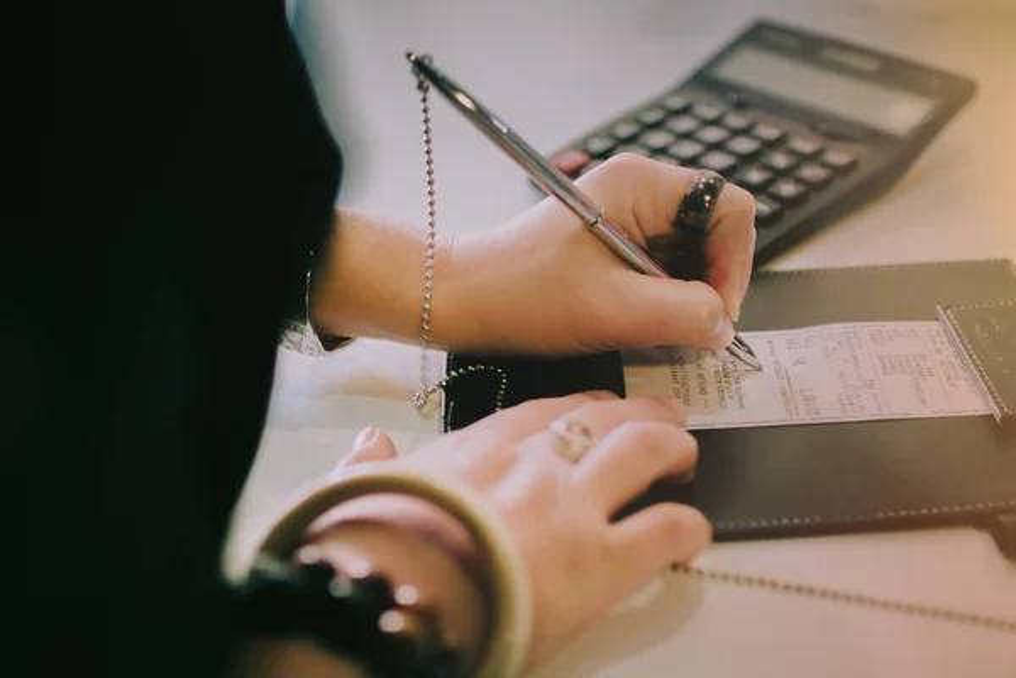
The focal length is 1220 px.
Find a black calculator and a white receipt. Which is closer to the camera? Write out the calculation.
Black calculator: at (788, 126), depth ≈ 46.1 cm
White receipt: at (817, 378), depth ≈ 37.7 cm
Depths: 37.7 < 46.1
Closer: white receipt
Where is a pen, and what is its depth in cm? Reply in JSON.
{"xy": [556, 185], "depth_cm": 37.0}
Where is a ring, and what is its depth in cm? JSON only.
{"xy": [700, 200], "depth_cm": 38.8}
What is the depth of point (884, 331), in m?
0.389
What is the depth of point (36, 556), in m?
0.275
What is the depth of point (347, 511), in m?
0.312
